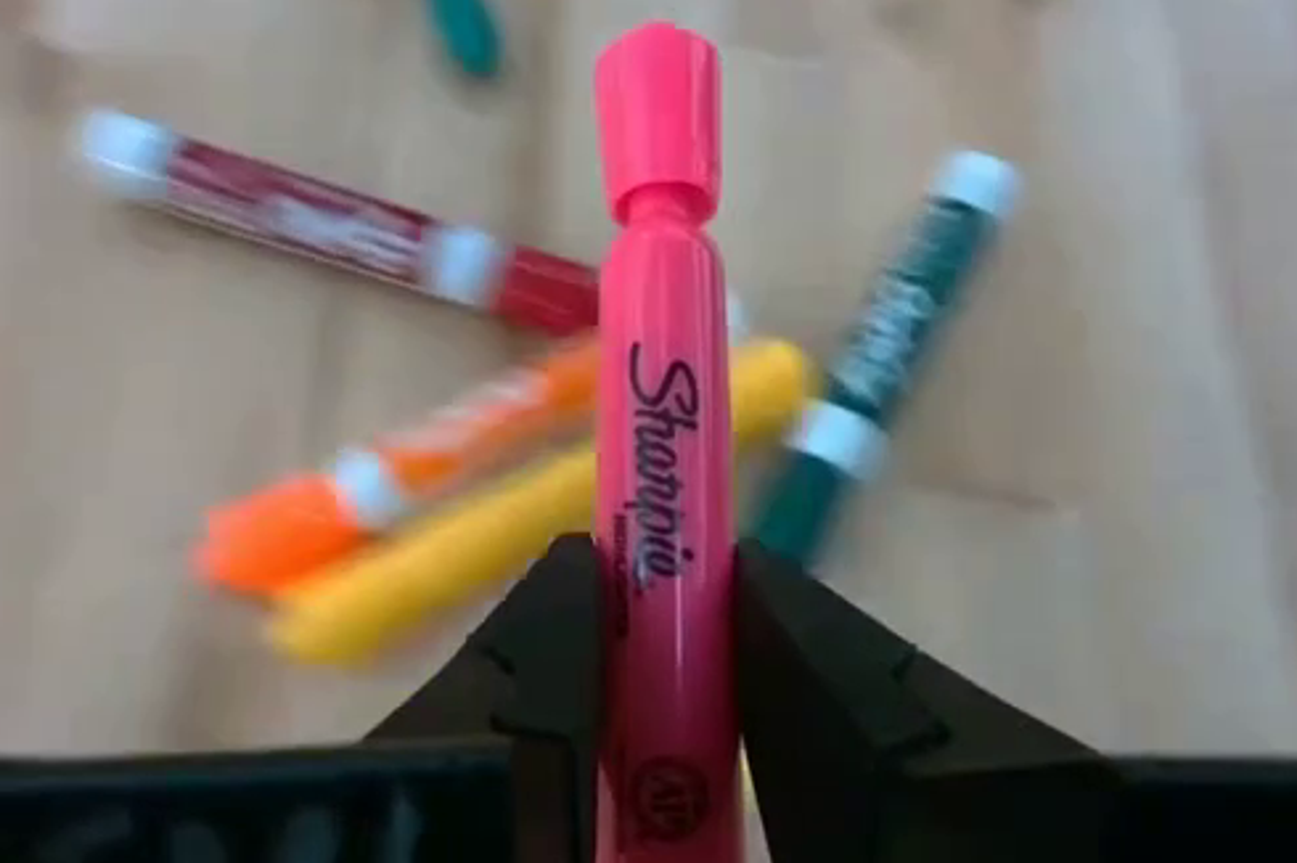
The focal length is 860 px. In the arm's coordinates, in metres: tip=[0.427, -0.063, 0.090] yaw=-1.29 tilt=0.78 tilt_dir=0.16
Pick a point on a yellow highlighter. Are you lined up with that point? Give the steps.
Yellow highlighter: pixel (363, 602)
Spot straight below the gripper: (677, 578)
Offset right in the image: about -0.048 m
Offset up in the image: about 0.010 m (measured in the arm's xy plane; from this camera angle, the point appears below the landing spot)
Image right, in the arm's axes = (cos(yaw), sin(yaw)) = (cos(-1.29), sin(-1.29)) = (0.277, -0.961)
Image up, in the arm's axes = (-sin(yaw), cos(yaw)) = (0.961, 0.277)
Move = offset right * image right + offset up * image up = -0.048 * (0.277, -0.961) + 0.010 * (0.961, 0.277) = (-0.004, 0.049) m
New position = tip + move = (0.427, -0.063) + (-0.004, 0.049) = (0.423, -0.014) m
Length of the move = sqrt((-0.004)^2 + 0.049^2) = 0.049 m
Lined up (within 0.02 m)? 0.049 >= 0.02, so no
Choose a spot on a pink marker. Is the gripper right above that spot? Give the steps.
Pink marker: pixel (670, 835)
Spot straight below the gripper: (677, 578)
Offset right in the image: about -0.004 m
Offset up in the image: about -0.030 m
Image right, in the arm's axes = (cos(yaw), sin(yaw)) = (cos(-1.29), sin(-1.29)) = (0.277, -0.961)
Image up, in the arm's axes = (-sin(yaw), cos(yaw)) = (0.961, 0.277)
Move = offset right * image right + offset up * image up = -0.004 * (0.277, -0.961) + (-0.030) * (0.961, 0.277) = (-0.030, -0.004) m
New position = tip + move = (0.427, -0.063) + (-0.030, -0.004) = (0.397, -0.067) m
Length of the move = sqrt((-0.030)^2 + (-0.004)^2) = 0.030 m
Lined up (within 0.02 m)? 0.030 >= 0.02, so no
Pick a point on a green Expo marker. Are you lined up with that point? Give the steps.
Green Expo marker: pixel (835, 443)
Spot straight below the gripper: (677, 578)
Offset right in the image: about 0.046 m
Offset up in the image: about 0.044 m
Image right, in the arm's axes = (cos(yaw), sin(yaw)) = (cos(-1.29), sin(-1.29)) = (0.277, -0.961)
Image up, in the arm's axes = (-sin(yaw), cos(yaw)) = (0.961, 0.277)
Move = offset right * image right + offset up * image up = 0.046 * (0.277, -0.961) + 0.044 * (0.961, 0.277) = (0.055, -0.032) m
New position = tip + move = (0.427, -0.063) + (0.055, -0.032) = (0.482, -0.095) m
Length of the move = sqrt(0.055^2 + (-0.032)^2) = 0.064 m
Lined up (within 0.02 m)? 0.064 >= 0.02, so no
